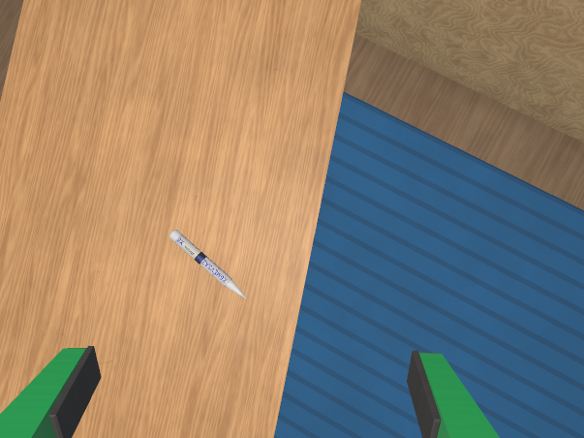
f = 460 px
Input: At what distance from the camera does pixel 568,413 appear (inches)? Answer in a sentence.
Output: Pixel 568,413 lies at roughly 14.7 inches from the camera.
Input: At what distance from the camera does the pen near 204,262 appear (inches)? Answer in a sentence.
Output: The pen near 204,262 lies at roughly 15.8 inches from the camera.
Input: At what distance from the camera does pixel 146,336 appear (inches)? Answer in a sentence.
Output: Pixel 146,336 lies at roughly 16.2 inches from the camera.
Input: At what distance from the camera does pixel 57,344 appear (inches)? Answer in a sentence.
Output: Pixel 57,344 lies at roughly 16.5 inches from the camera.
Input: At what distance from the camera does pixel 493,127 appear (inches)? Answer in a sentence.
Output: Pixel 493,127 lies at roughly 39.5 inches from the camera.
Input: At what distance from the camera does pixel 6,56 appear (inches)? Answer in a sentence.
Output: Pixel 6,56 lies at roughly 44.6 inches from the camera.
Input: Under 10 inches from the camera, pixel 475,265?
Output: no
